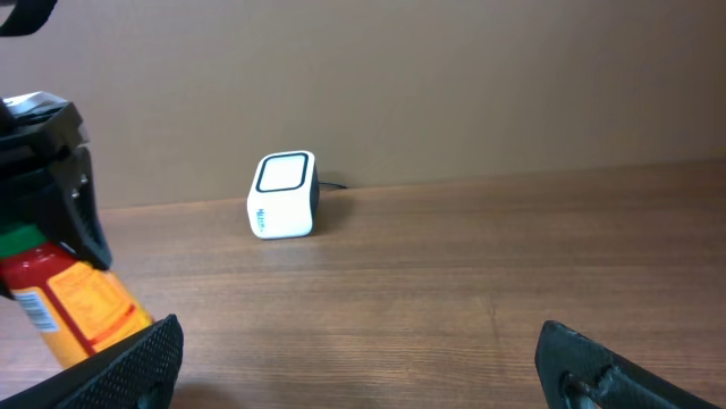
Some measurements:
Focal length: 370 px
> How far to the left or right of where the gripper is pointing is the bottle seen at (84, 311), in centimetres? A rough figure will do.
Left by 16 centimetres
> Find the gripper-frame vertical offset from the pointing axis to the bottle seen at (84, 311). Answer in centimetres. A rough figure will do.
Down by 7 centimetres
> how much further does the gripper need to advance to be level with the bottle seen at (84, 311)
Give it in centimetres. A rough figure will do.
9 centimetres
